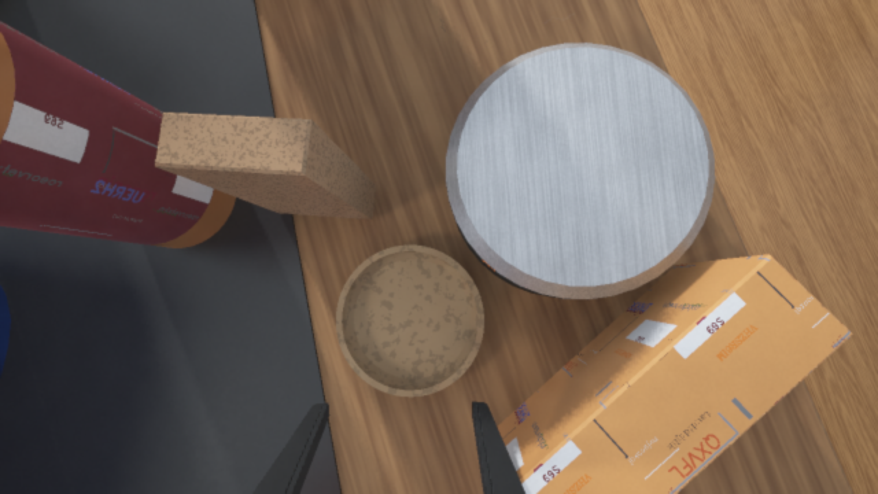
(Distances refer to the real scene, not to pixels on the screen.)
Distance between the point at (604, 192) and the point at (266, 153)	98mm
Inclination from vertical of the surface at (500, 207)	90 deg
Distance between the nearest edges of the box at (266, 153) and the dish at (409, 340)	14mm
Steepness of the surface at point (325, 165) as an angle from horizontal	90 deg
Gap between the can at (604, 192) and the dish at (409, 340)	6mm
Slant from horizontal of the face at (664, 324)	90 deg
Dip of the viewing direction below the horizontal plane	82 deg
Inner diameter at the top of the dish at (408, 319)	52mm
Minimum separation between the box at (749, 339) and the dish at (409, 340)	24mm
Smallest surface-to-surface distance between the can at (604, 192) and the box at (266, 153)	31mm
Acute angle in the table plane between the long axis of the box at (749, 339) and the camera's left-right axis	42 deg
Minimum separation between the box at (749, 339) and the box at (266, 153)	92mm
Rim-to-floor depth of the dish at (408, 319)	7mm
